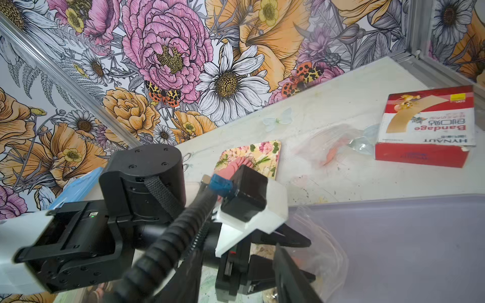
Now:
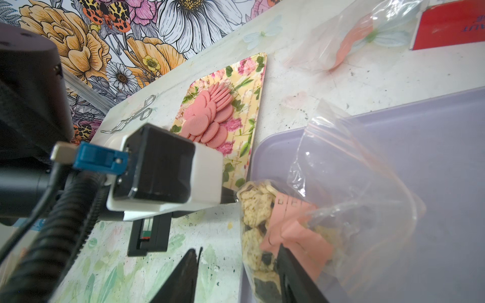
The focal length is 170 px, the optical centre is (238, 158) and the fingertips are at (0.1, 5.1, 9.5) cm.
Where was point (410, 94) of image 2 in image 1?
[373, 192]
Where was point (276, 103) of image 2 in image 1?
[286, 180]
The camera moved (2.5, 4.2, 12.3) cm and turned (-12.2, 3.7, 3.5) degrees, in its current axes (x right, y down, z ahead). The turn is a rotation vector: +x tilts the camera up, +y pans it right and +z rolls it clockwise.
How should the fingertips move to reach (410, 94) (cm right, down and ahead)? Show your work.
In image 1: (373, 192)
Lens distortion: small
With the camera's turn undone = (373, 192) rotated by (12.2, -3.7, -3.5) degrees = (355, 147)
Parallax in x = 355 - 410 = -55 px
Pixels from centre = 355 - 238 = 117 px
Depth = (focal length × move right - pixels from centre × move ahead) / parallax = (170 × 2.5 - 117 × 12.3) / (-55) = (425 - 1439.1) / (-55) = -1014.1 / (-55) = 18.4 cm
Right of the camera ≈ 18.7 cm
Down from the camera ≈ -6.5 cm
Offset = (right, down, depth) - fingertips = (18.7, -6.5, 18.4) - (0.1, 5.1, 9.5) = (18.6, -11.6, 8.9) cm
Is that point where the fingertips would close? no
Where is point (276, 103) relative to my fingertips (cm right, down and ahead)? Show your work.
In image 1: (286, 180)
Lens distortion: small, but non-square pixels can throw off triangulation
Depth ≈ 28.1 cm
Right of the camera ≈ 6.3 cm
Down from the camera ≈ -8.5 cm
Offset = (right, down, depth) - fingertips = (6.3, -8.5, 28.1) - (0.1, 5.1, 9.5) = (6.2, -13.6, 18.6) cm
Is that point where the fingertips would close? no
